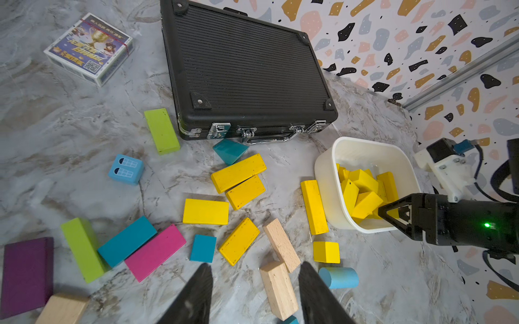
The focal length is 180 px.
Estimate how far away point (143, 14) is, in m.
0.320
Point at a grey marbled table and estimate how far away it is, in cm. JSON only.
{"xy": [84, 112], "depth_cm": 24.0}
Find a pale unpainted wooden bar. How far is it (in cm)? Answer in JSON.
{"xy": [278, 289], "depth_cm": 24.2}
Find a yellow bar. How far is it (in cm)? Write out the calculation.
Pixel: (239, 241)
Opposite edges: (230, 234), (248, 248)
Size in pixels = sqrt((248 - 230)**2 + (248 - 234)**2) = 23 px
Actual size ~ 3.1 cm
Distance = focal length * actual size / size in pixels = 180 * 3.1 / 23 = 24.3 cm
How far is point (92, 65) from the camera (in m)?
0.242
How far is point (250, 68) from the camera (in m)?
0.300
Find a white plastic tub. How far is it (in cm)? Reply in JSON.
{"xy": [325, 174], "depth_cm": 32.8}
